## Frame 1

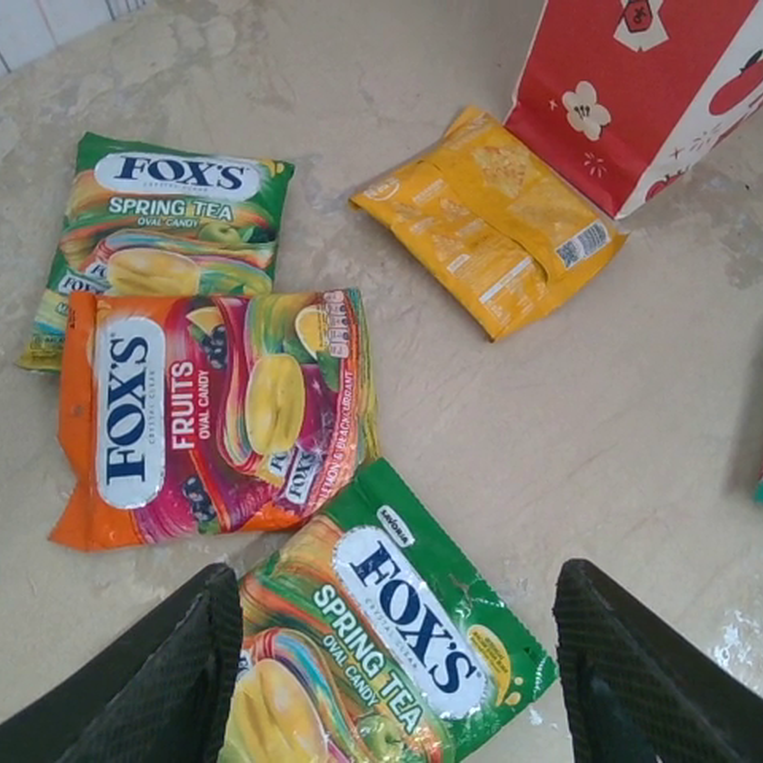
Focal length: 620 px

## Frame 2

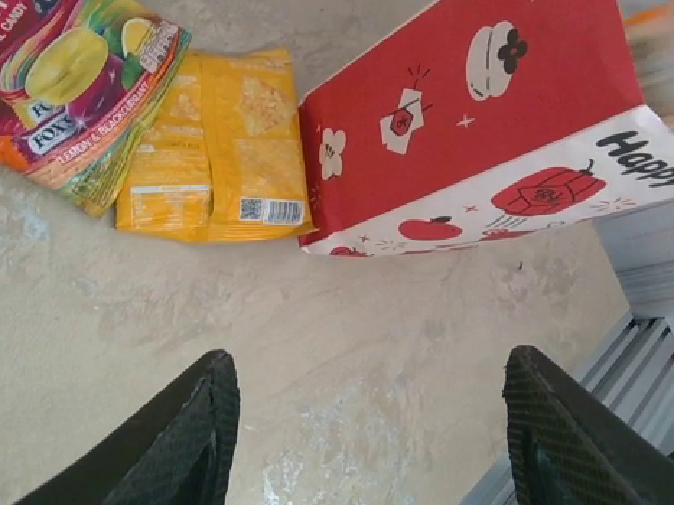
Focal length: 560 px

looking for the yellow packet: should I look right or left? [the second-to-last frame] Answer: right
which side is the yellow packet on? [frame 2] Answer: left
